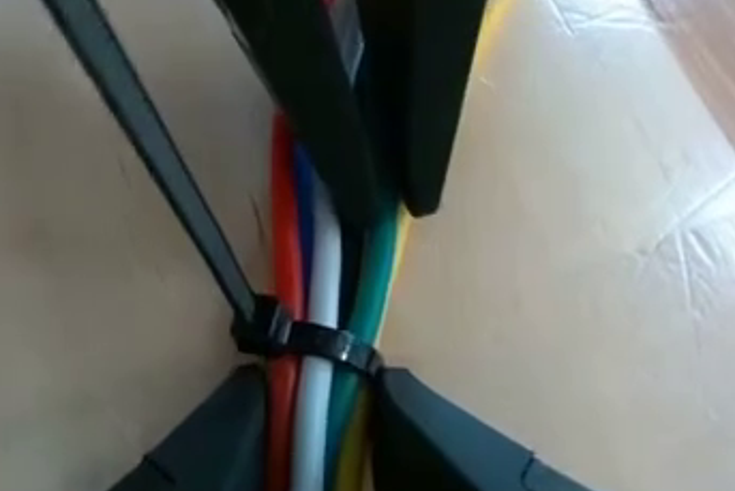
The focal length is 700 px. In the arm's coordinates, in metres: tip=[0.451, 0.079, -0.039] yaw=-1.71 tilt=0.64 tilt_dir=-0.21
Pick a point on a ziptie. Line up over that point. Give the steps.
Ziptie: at (305, 341)
Going straight down, the gripper lands at: (337, 411)
Error right in the picture ~ -0.006 m
Error up in the picture ~ 0.008 m
Picture right, in the arm's axes = (cos(yaw), sin(yaw)) = (cos(-1.71), sin(-1.71)) = (-0.139, -0.990)
Picture up, in the arm's axes = (-sin(yaw), cos(yaw)) = (0.990, -0.139)
Move = error right * picture right + error up * picture up = -0.006 * (-0.139, -0.990) + 0.008 * (0.990, -0.139) = (0.009, 0.005) m
Target = tip + move = (0.451, 0.079) + (0.009, 0.005) = (0.460, 0.084) m
Distance to move = sqrt(0.009**2 + 0.005**2) = 0.010 m
Lined up already (within 0.02 m)? 0.010 < 0.02, so yes
